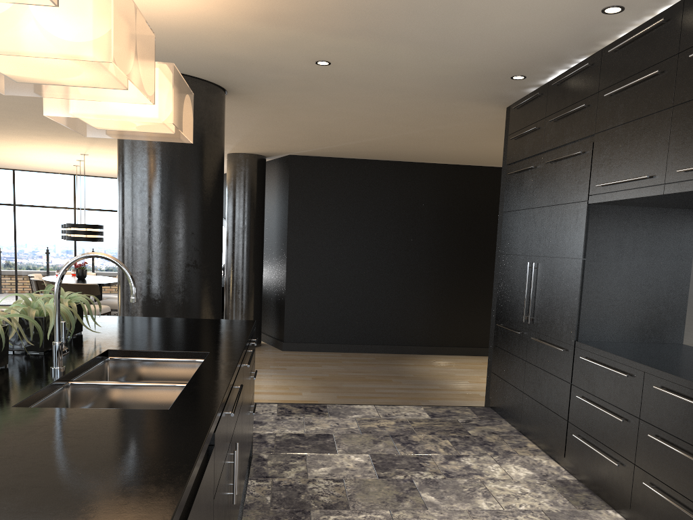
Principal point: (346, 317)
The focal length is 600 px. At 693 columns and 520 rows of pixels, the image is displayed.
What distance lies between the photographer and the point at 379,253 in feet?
27.8

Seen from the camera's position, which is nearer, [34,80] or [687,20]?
[34,80]

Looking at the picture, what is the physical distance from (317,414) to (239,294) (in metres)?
4.16

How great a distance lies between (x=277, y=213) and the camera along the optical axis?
8.63m

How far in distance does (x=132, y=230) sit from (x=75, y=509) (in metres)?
3.66

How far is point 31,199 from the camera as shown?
12.1 m

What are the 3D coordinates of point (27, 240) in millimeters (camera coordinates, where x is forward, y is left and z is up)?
(12161, 6496, 1558)

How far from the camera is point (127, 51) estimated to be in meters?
1.86

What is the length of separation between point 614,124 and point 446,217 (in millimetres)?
5272

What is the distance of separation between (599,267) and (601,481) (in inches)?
48.9

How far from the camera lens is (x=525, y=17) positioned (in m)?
3.04

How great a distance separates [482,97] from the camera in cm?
467

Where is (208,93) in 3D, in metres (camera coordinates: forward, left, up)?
(4.57, 1.05, 1.71)

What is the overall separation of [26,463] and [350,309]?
7335 mm

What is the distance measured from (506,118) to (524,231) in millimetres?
1125

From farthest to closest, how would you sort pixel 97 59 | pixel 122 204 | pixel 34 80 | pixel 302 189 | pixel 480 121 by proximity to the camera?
pixel 302 189 > pixel 480 121 > pixel 122 204 > pixel 34 80 > pixel 97 59

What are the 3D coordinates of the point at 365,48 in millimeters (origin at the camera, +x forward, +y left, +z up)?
(3630, -113, 1633)

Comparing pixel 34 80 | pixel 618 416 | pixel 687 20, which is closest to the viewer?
pixel 34 80

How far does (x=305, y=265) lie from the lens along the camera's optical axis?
331 inches

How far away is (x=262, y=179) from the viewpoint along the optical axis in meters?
8.46

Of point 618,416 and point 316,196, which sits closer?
point 618,416

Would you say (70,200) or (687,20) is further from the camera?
(70,200)

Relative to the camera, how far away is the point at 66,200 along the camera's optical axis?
1239 cm
